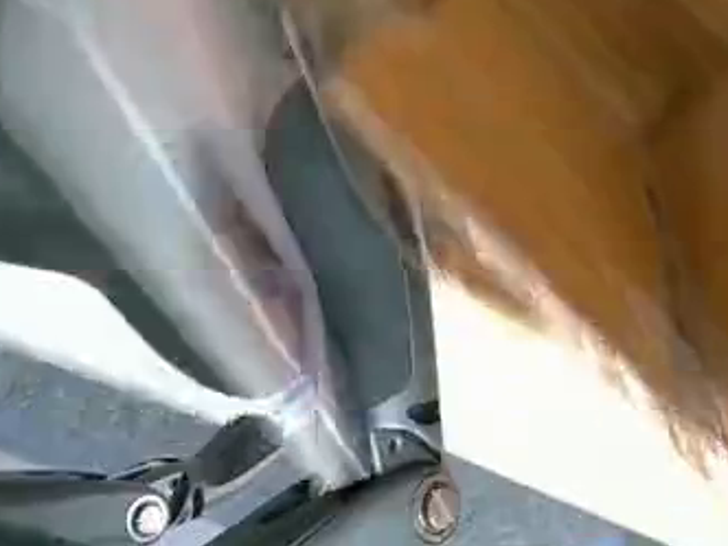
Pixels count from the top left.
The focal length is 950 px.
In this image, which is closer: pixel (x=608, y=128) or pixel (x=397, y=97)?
Of pixel (x=397, y=97) and pixel (x=608, y=128), the one nearer the lens is pixel (x=397, y=97).
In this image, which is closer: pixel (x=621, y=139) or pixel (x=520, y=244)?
Of pixel (x=520, y=244) and pixel (x=621, y=139), the one nearer the lens is pixel (x=520, y=244).
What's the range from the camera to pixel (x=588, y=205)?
Looking through the camera, pixel (x=588, y=205) is about 4.7in away.
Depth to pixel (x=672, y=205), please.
Pixel (x=672, y=205) is at a depth of 5.2in.
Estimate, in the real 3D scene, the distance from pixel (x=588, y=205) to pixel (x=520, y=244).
The distance separating pixel (x=588, y=205) and pixel (x=520, y=244) is roughly 0.8in.
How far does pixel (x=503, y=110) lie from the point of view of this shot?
Pixel (x=503, y=110) appears at a camera distance of 4.7in.
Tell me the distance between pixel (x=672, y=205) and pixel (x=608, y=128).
The real-world distance between pixel (x=672, y=205) and pixel (x=608, y=128) is approximately 0.6in.
